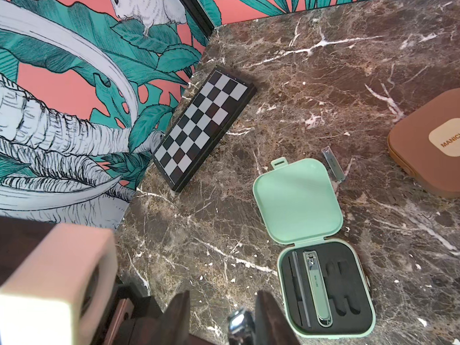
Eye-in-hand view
the small silvery clipper at (333,164) depth ... 35 centimeters
lateral correction for the mint nail clipper at (318,285) ... Right
forward TCP travel left to the mint nail clipper at (318,285) ... 14 centimeters
measured fingertip distance to the mint green case at (297,199) ... 25 centimeters
